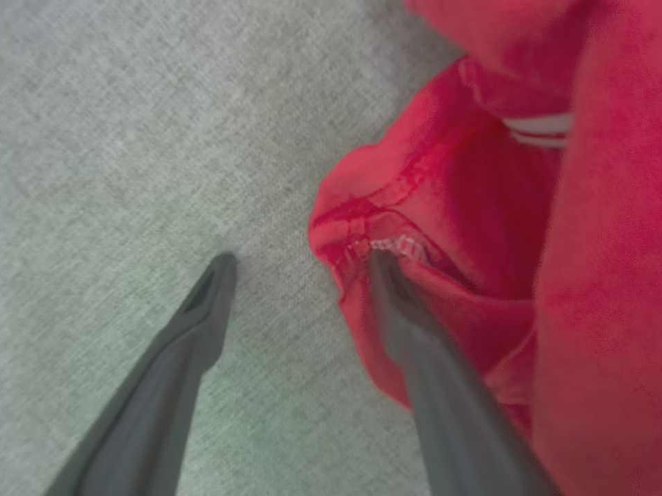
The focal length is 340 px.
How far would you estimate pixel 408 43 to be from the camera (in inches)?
3.31

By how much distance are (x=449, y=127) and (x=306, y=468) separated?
10.9cm

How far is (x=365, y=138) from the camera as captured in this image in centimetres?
8.7

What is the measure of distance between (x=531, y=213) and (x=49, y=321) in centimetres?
14.1

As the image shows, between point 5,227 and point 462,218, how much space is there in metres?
0.131

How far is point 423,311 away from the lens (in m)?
0.080

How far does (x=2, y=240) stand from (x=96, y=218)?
3.2cm

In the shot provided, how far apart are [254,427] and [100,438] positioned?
0.182 ft

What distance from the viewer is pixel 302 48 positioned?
3.33 inches

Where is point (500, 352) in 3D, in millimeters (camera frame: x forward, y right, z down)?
(93, 46, 28)

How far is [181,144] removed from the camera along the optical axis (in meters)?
0.089

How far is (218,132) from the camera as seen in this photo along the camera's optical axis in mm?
88

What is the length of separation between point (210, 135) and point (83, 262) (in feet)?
0.171

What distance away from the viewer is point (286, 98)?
0.086m

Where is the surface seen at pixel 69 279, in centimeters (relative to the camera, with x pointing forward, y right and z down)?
(9.5, -7.6, 0.9)

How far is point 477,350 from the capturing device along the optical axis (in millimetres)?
95

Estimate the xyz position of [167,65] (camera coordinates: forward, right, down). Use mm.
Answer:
(86, -43, -49)

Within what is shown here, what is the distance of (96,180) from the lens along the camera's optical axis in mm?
91
